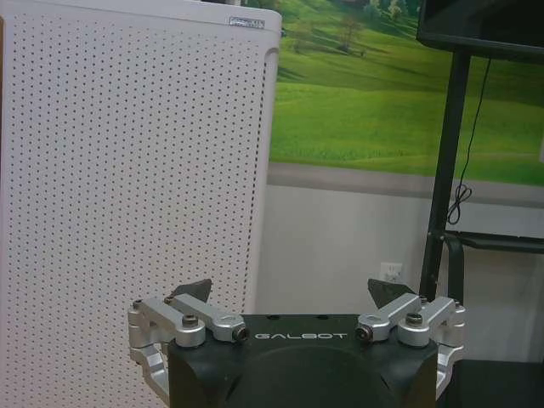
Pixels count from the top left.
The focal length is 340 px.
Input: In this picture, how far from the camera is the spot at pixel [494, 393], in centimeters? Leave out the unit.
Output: 109.7
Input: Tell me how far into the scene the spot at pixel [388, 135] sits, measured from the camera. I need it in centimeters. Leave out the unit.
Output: 123.9
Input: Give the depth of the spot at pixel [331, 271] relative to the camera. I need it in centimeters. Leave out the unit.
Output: 128.7
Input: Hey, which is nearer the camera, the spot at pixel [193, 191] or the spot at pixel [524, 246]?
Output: spot at pixel [193, 191]
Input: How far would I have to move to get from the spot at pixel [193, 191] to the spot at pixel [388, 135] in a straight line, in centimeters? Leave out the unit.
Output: 83.0
